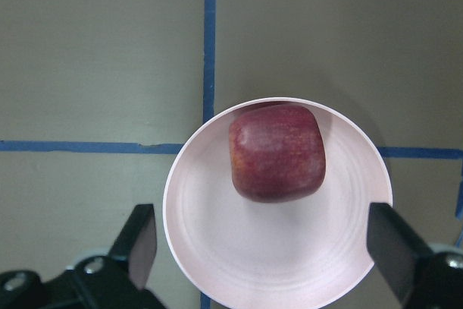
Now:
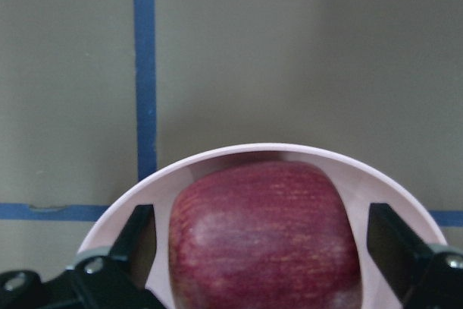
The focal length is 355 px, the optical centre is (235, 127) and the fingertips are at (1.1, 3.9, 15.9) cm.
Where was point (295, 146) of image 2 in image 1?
[294, 98]
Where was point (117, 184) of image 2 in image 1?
[191, 129]
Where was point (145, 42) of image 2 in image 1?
[210, 47]
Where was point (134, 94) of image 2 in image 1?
[202, 76]
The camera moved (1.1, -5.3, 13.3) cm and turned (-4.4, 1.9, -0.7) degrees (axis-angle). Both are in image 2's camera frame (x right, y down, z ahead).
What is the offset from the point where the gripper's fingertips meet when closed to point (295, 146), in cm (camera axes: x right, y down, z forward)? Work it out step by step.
Match in image 1: (294, 98)
Lens distortion: small
Without the rotation = (294, 98) rotated by (4.4, -1.9, 0.7) degrees = (283, 71)
Parallax in y = 71 − 146 = -75 px
Pixels from centre = 71 − 127 = -56 px
Depth = (focal length × move down − pixels from centre × move ahead) / parallax = (355 × (-5.3) − (-56) × 13.3) / (-75) = (-1881.5 − (-744.8)) / (-75) = -1136.7 / (-75) = 15.2 cm
Right of the camera = (x − centre x) × depth / focal length = (295 − 235) × 15.2 / 355 = 2.6 cm
Down from the camera = (y − centre y) × depth / focal length = (146 − 127) × 15.2 / 355 = 0.8 cm
From the fingertips = (right, down, depth) − fingertips = (2.6, 0.8, 15.2) − (1.1, 3.9, 15.9) = (1.5, -3.1, -0.7) cm
Would the fingertips close on that exact spot? no
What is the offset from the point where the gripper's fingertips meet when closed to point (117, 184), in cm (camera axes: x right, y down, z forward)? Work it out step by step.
Match in image 1: (191, 129)
Lens distortion: small
Without the rotation = (191, 129) rotated by (4.4, -1.9, 0.7) degrees = (179, 101)
Parallax in y = 101 − 184 = -83 px
Pixels from centre = 101 − 127 = -26 px
Depth = (focal length × move down − pixels from centre × move ahead) / parallax = (355 × (-5.3) − (-26) × 13.3) / (-83) = (-1881.5 − (-345.8)) / (-83) = -1535.7 / (-83) = 18.5 cm
Right of the camera = (x − centre x) × depth / focal length = (117 − 235) × 18.5 / 355 = -6.1 cm
Down from the camera = (y − centre y) × depth / focal length = (184 − 127) × 18.5 / 355 = 3.0 cm
From the fingertips = (right, down, depth) − fingertips = (-6.1, 3.0, 18.5) − (1.1, 3.9, 15.9) = (-7.2, -0.9, 2.6) cm
Would the fingertips close on that exact spot? no
